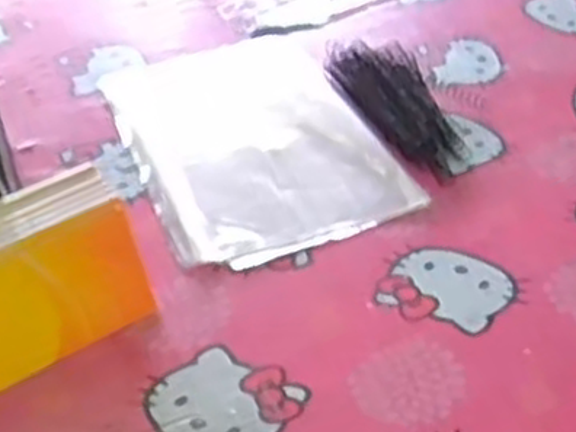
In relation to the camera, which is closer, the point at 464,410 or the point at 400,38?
the point at 464,410

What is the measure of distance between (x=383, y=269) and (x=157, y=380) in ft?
0.535

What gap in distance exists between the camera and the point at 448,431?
0.535m

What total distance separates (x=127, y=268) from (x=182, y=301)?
4.3 centimetres

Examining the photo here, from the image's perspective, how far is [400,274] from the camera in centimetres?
63.6

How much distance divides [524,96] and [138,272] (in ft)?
1.198

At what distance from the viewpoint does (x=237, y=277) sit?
64.4 centimetres

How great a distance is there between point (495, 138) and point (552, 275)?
6.28 inches

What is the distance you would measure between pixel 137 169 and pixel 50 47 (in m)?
0.224

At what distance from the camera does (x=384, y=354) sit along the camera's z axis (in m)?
0.583

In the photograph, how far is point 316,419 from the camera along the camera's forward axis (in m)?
0.547

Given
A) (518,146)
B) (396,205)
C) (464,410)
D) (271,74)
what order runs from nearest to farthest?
(464,410) → (396,205) → (518,146) → (271,74)

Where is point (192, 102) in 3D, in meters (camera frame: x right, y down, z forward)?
(-0.075, -0.090, 0.793)

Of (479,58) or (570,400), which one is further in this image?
(479,58)

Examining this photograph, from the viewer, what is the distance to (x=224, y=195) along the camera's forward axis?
708mm

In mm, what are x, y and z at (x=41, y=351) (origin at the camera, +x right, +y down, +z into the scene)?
(-142, 79, 582)

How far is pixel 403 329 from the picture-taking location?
0.597 meters

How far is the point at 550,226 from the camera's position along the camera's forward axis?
662 mm

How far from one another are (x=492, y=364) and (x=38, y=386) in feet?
0.865

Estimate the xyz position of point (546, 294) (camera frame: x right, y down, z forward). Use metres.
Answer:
(0.164, 0.050, 0.614)

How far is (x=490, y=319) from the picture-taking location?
59.9cm

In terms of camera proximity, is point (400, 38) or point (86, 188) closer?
point (86, 188)

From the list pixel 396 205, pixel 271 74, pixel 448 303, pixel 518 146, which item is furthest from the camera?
pixel 271 74
